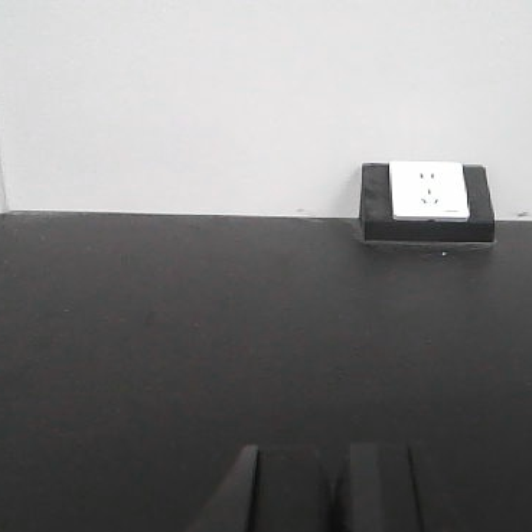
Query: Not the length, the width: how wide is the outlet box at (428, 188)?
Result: 3.4in
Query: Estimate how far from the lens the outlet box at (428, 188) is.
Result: 31.7in
